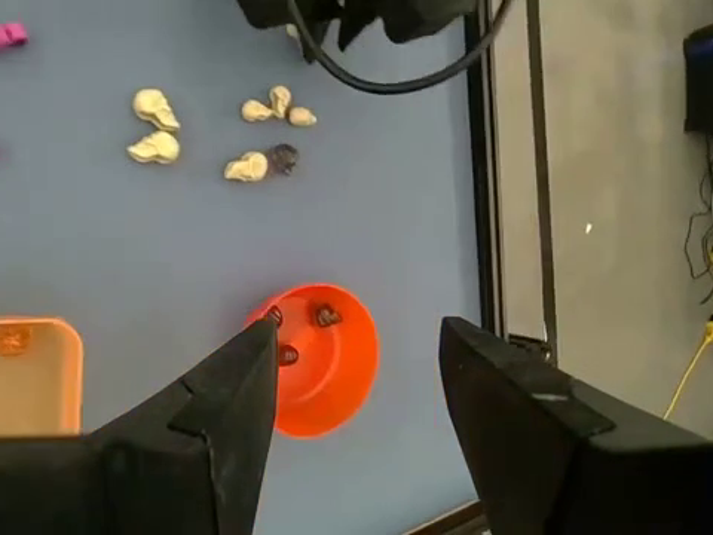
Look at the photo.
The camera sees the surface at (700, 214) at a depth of 2.6 meters.
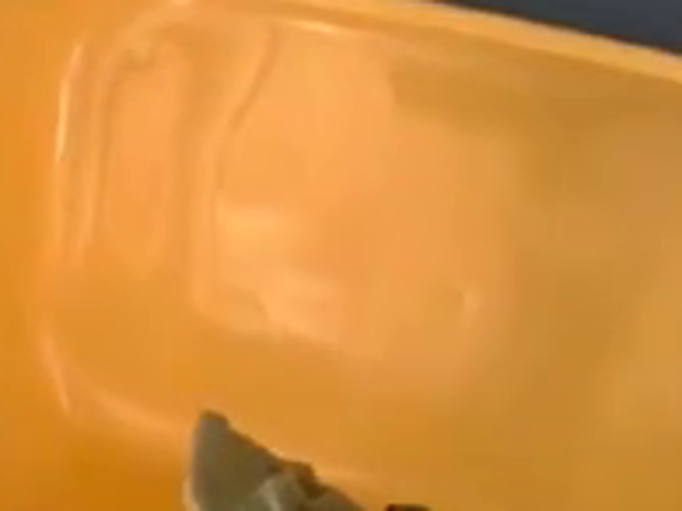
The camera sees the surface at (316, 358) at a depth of 0.2 meters.
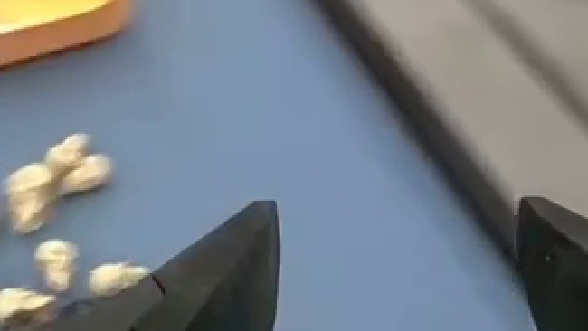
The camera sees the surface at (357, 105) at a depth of 0.4 meters.
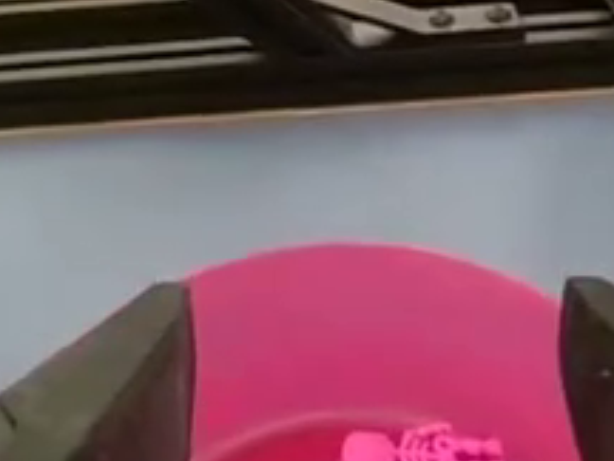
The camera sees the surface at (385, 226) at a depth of 0.3 meters.
